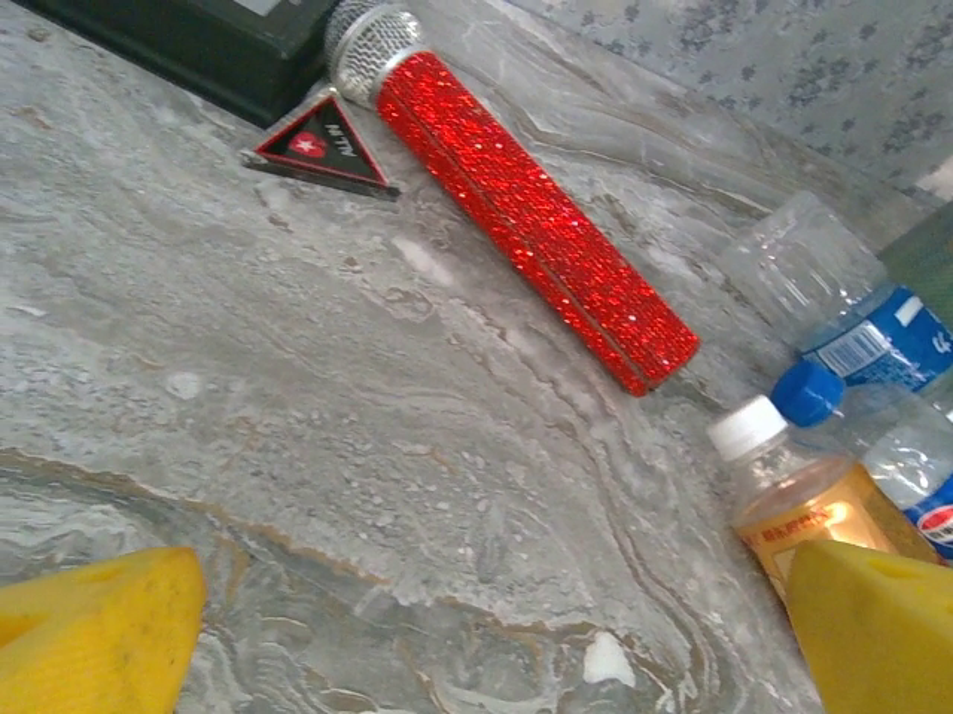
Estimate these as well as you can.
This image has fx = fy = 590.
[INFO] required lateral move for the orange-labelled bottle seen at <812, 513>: right
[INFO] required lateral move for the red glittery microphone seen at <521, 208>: right
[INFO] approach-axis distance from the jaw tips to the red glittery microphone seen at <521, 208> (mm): 191
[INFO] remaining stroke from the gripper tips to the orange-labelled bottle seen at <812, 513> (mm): 107
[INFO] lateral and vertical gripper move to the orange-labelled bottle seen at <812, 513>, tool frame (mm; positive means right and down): (123, 78)
